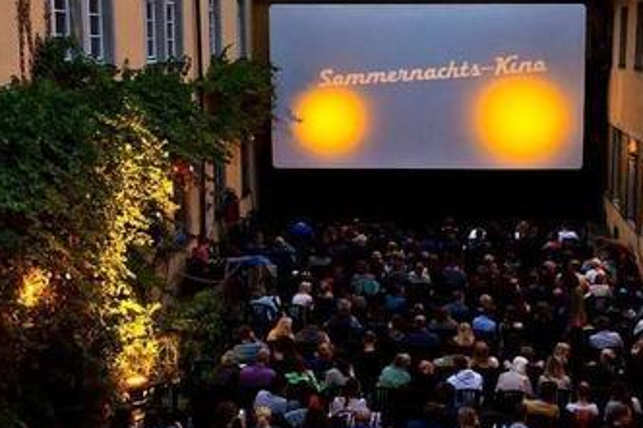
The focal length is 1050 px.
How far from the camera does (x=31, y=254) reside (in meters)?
7.99

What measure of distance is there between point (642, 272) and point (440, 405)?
11.2 m

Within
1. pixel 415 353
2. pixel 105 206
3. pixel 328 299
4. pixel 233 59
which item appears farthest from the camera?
pixel 233 59

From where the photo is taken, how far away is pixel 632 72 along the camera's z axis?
69.8 ft

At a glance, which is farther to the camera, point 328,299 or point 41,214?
point 328,299

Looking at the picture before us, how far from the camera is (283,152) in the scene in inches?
978

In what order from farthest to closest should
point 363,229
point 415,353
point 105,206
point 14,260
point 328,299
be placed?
point 363,229
point 328,299
point 415,353
point 105,206
point 14,260

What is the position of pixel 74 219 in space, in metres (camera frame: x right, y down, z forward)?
(-1.98, 0.04, 8.74)

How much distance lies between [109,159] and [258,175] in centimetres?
1626

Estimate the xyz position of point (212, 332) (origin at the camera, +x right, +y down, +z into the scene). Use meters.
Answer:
(-1.33, 1.45, 13.20)

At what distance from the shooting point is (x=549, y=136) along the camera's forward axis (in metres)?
23.9

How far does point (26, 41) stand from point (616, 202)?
1569 cm

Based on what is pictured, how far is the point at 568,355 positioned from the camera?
11.3 m

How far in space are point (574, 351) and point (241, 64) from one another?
1061 centimetres

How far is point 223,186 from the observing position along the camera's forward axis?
2205 centimetres

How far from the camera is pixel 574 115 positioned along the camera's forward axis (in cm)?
2377

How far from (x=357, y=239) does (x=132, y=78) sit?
573cm

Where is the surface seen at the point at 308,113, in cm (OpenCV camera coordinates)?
(-29, -237, 2484)

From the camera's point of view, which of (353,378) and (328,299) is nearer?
(353,378)

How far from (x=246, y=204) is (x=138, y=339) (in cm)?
1405

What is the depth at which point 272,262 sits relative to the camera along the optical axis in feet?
57.7

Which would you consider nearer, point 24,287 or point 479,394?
point 24,287

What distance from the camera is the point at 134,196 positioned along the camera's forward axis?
1076cm
